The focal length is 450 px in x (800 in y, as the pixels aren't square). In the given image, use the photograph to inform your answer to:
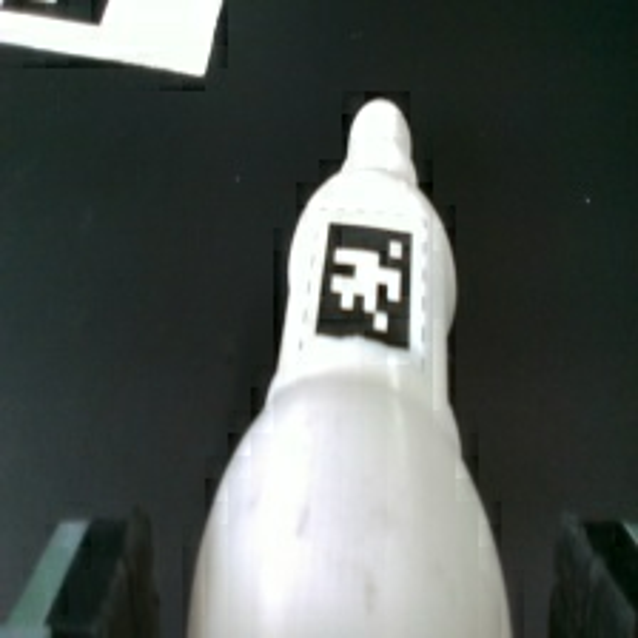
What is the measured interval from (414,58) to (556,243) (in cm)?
6.9

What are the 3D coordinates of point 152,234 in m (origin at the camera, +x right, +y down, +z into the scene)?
(-0.061, -0.016, 0.159)

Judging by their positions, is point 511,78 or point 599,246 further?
point 511,78

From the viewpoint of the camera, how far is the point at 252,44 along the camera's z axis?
0.622 ft

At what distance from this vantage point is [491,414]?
137mm

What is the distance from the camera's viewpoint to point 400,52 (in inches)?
7.38

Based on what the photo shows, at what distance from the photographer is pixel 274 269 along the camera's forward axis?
0.15 m

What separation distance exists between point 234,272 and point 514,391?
0.305 feet

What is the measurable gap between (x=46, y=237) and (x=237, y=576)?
129 millimetres

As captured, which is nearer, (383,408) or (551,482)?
(383,408)

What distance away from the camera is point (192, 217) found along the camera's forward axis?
162mm

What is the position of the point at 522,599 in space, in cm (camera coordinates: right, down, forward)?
(5.3, 4.3, 12.1)

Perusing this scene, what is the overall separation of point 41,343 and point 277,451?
0.11 m

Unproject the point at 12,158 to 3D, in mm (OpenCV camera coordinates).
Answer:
(-118, -33, 171)

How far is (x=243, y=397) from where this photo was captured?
0.14m

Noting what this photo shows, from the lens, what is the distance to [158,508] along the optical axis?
130 millimetres

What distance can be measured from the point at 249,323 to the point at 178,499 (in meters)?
0.04

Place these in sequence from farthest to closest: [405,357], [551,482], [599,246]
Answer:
[599,246], [551,482], [405,357]

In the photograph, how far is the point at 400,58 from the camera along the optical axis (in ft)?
0.61

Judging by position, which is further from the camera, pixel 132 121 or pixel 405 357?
pixel 132 121

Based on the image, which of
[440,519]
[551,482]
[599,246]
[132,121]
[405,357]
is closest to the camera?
[440,519]

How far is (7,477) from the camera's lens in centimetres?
13.3
